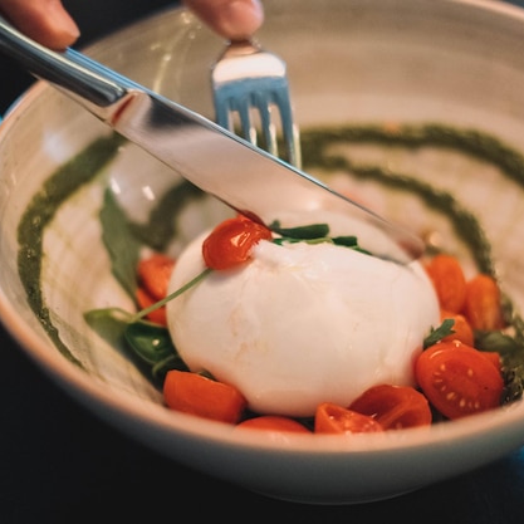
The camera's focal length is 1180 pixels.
**What is the true length of the burrata ball near x=303, y=322, not its size in pixels in inches? Round it.**
Around 3 inches

**I'm curious how wide the stainless steel fork near x=255, y=99 is. [inches] Round it.**
Around 1 inch

**Would you mind estimating how wide the red tomato slice near x=459, y=380 is in inches? Round it.**
Around 1 inch

